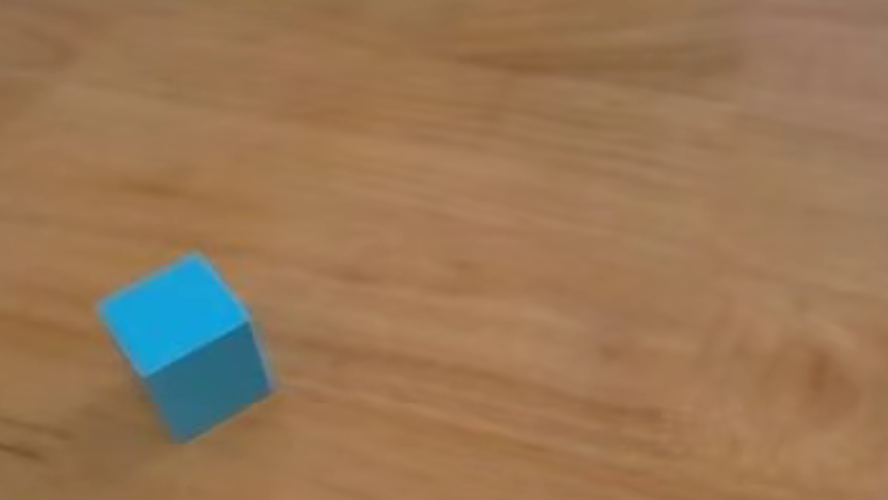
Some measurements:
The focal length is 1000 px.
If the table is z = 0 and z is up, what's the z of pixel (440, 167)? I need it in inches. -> 0.0 inches
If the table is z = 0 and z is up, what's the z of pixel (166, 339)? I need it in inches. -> 1.2 inches
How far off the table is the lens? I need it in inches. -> 8.5 inches
